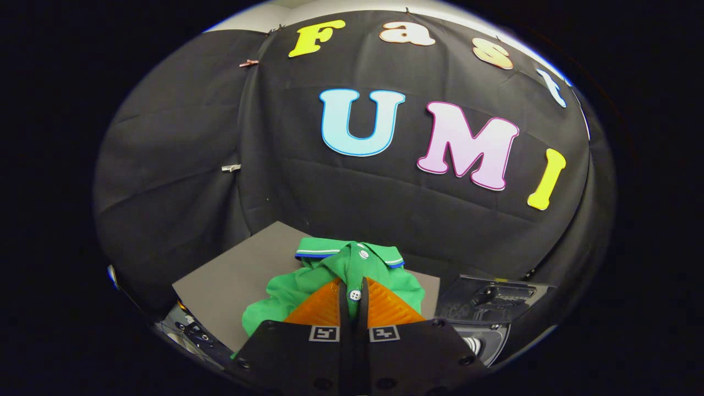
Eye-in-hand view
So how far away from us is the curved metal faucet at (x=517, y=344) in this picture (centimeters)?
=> I'd need a view that shows the curved metal faucet, and this one doesn't.
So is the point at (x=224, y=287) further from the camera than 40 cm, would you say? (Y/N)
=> N.
